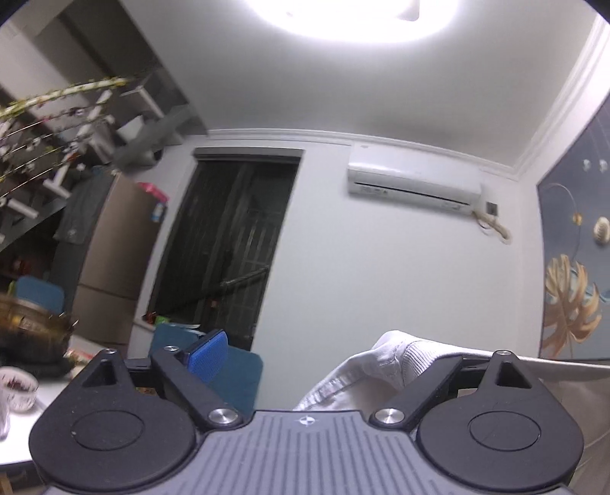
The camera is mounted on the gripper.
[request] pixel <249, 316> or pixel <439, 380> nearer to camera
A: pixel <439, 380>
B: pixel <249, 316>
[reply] A
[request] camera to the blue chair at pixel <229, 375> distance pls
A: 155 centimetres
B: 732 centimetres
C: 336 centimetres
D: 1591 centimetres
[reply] A
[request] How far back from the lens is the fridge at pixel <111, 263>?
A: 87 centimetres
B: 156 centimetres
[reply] B
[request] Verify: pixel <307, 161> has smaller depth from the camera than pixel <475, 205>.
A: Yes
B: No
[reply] B
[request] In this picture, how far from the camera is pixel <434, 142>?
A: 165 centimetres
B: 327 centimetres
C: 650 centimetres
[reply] A
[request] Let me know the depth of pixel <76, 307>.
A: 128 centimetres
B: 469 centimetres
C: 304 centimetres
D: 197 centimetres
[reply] A
